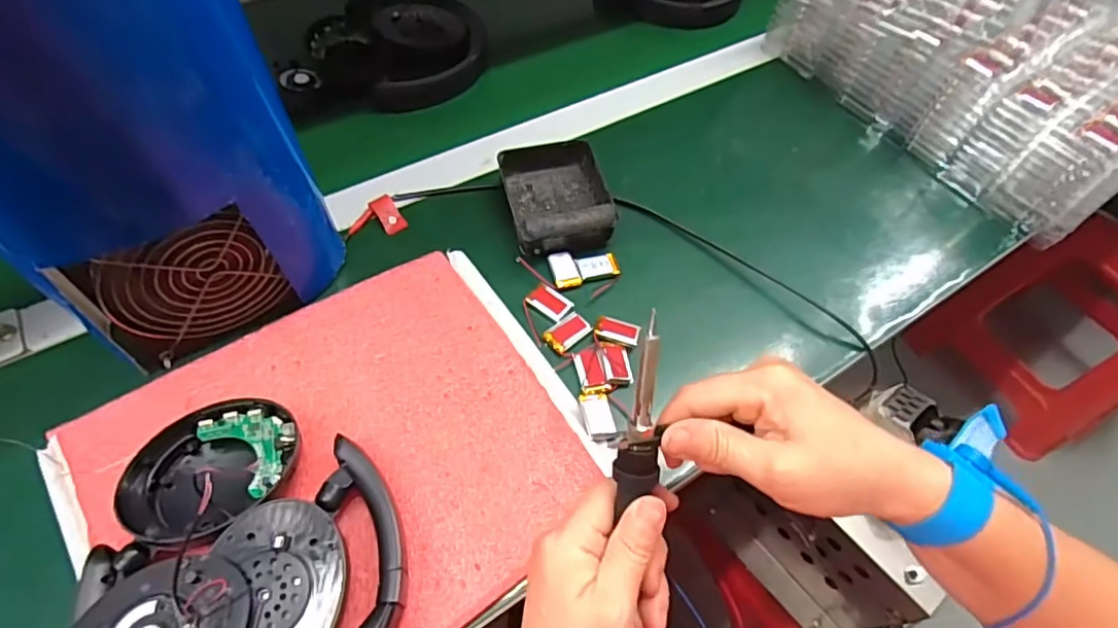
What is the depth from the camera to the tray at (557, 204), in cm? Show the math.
Edge pixels: (551, 143), (573, 254)
Real size across the view ≈ 9.1 cm
Apparent size = √((573 - 551)² + (254 - 143)²) = 113 px
Focal length ≈ 580 px
Depth = focal length × real size / apparent size = 580 × 9.1 / 113 = 46.7 cm
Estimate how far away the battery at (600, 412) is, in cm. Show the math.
Edge pixels: (591, 387), (601, 438)
Real size across the view ≈ 3.4 cm
Apparent size = √((601 - 591)² + (438 - 387)²) = 52 px
Depth = focal length × real size / apparent size = 580 × 3.4 / 52 = 37.9 cm
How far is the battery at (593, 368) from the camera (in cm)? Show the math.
Edge pixels: (584, 349), (596, 390)
Real size across the view ≈ 2.9 cm
Apparent size = √((596 - 584)² + (390 - 349)²) = 43 px
Depth = focal length × real size / apparent size = 580 × 2.9 / 43 = 39.1 cm
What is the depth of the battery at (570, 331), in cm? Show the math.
Edge pixels: (549, 347), (584, 318)
Real size across the view ≈ 3.2 cm
Apparent size = √((584 - 549)² + (347 - 318)²) = 45 px
Depth = focal length × real size / apparent size = 580 × 3.2 / 45 = 41.2 cm
